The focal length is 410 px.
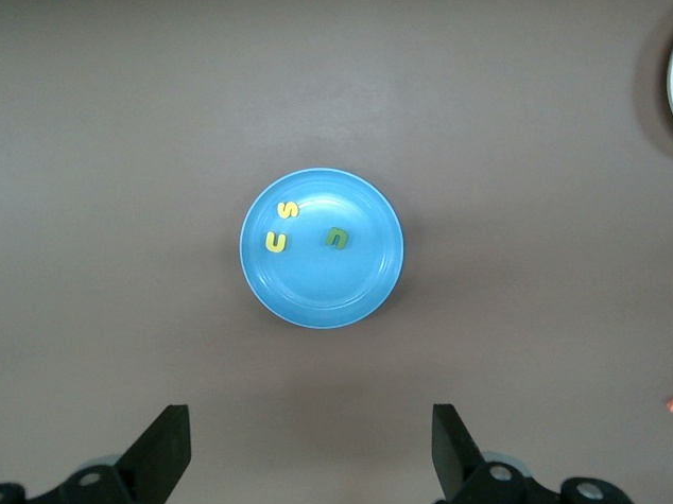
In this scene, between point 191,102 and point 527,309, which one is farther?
point 527,309

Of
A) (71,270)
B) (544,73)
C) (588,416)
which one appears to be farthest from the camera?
(588,416)

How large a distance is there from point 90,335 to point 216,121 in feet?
1.081

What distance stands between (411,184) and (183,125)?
0.930 feet

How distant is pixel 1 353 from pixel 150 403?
0.207 metres

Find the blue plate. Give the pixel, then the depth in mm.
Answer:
[315,294], 525 mm

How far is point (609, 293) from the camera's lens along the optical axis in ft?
1.746

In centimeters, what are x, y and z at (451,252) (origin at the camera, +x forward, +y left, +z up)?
(52.1, -14.6, 0.0)

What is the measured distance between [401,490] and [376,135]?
0.500m

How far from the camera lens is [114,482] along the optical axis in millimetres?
101

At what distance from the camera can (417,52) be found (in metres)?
0.475

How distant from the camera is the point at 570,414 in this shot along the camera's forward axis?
567 millimetres

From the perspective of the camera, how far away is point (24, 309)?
0.538 metres

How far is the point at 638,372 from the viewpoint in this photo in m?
0.555

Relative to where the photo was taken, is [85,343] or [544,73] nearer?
[544,73]

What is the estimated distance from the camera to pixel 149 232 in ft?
1.700

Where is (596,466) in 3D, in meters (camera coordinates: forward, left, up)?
(0.584, -0.375, -0.310)

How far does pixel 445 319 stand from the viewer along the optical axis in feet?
1.769
